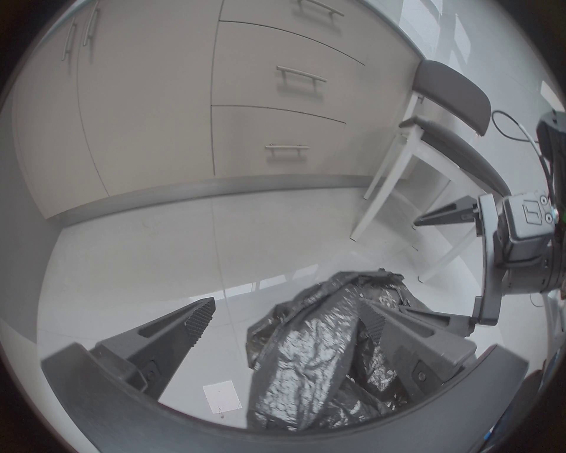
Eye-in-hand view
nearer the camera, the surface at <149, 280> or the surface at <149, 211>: surface at <149, 280>
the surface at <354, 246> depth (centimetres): 52
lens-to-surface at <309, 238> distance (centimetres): 50
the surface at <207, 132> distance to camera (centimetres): 35
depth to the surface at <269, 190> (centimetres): 65
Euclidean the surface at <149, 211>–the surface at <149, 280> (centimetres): 28
